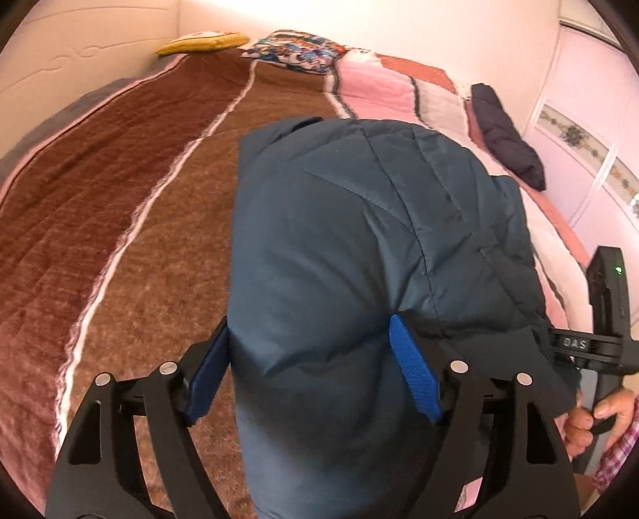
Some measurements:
Query: Estimate how far from the lens the spot at pixel [215, 165] is. (in mm) Digits only.
Result: 322
Query: Less than 40 millimetres between the lens and the spot at pixel [410, 287]? Yes or no?
Result: no
Query: What's the range from the camera to the spot at pixel [296, 461]? (in mm) Digits only.
Result: 75
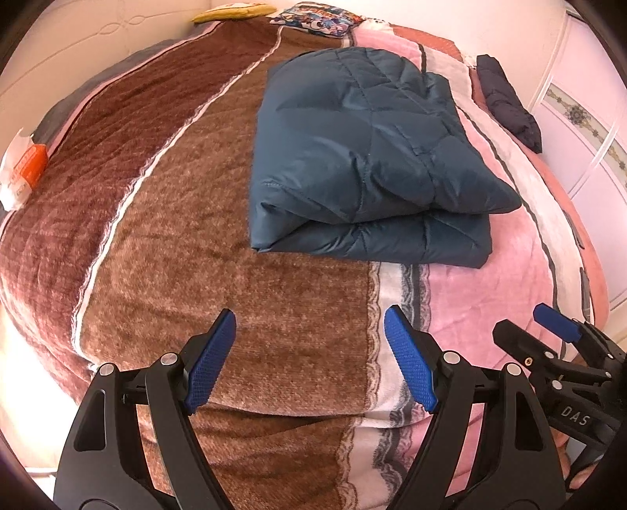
Query: Estimate how far from the lens the spot at pixel [194, 393] is. (in mm) Digits only.
Result: 63
Query: Less than 130 millimetres between the lens and the spot at pixel [425, 371]? Yes or no?
Result: yes
Query: What's the range from the camera to the spot at pixel [306, 228]? (in mm) Digits only.
Result: 185
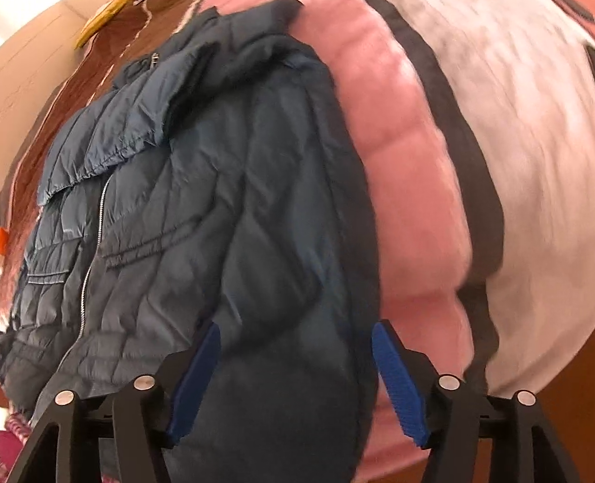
Query: Estimate how far from the lens the spot at pixel [164, 36] is. (in mm) Digits only.
Result: 531
Query: Less than 570 millimetres between the lens and the spot at pixel [49, 217]? Yes or no?
Result: yes
Query: What's the range from the camera to the spot at pixel [321, 128]? (in mm) Digits only.
Result: 184
